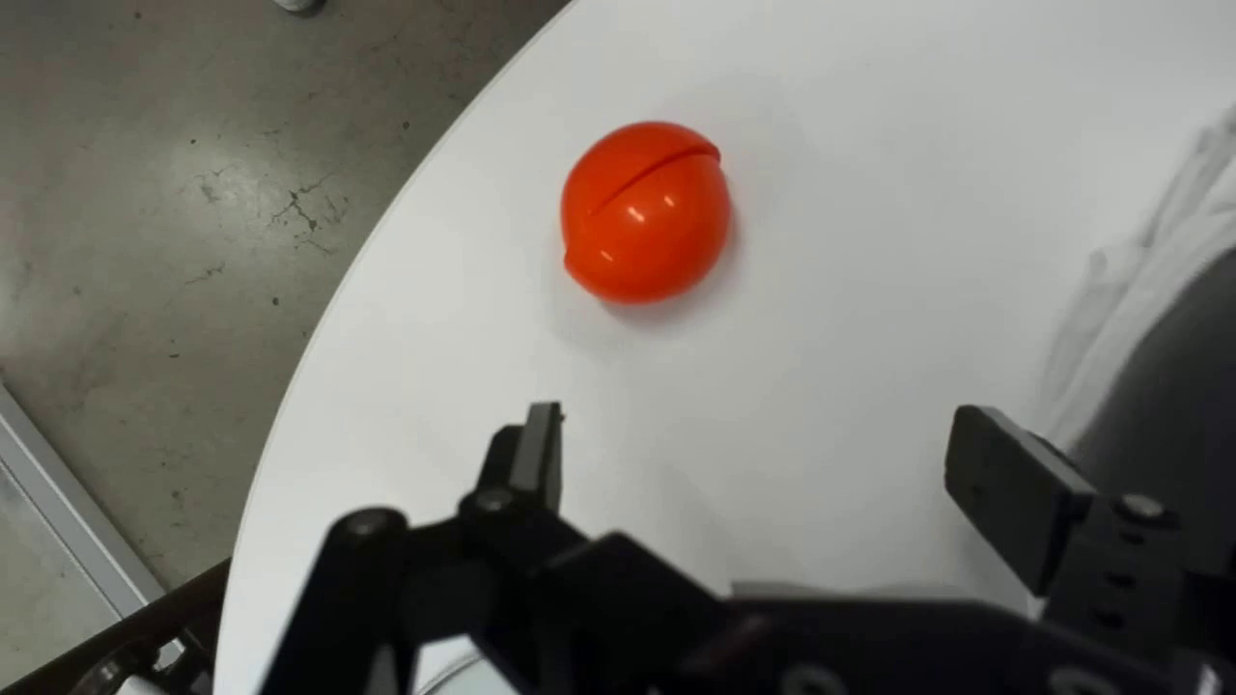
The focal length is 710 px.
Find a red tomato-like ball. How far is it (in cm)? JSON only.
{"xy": [645, 196], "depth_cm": 21.8}
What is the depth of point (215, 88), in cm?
115.1
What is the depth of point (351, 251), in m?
1.130
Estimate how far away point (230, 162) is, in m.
1.162
